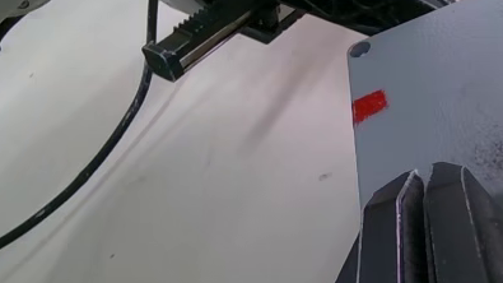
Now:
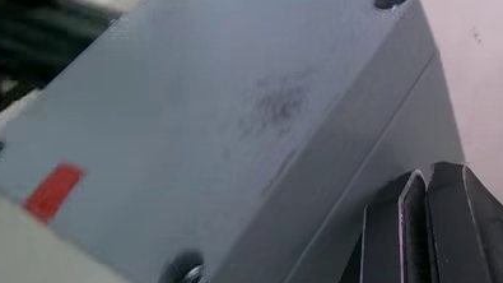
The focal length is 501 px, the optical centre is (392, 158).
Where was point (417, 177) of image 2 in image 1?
on the gripper
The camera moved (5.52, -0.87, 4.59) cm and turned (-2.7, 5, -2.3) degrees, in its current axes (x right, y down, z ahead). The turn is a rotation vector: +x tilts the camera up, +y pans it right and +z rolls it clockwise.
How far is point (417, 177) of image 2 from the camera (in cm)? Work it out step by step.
In image 1: it moves with the camera, so can't triangulate
Depth by eye ≈ 9.4 cm
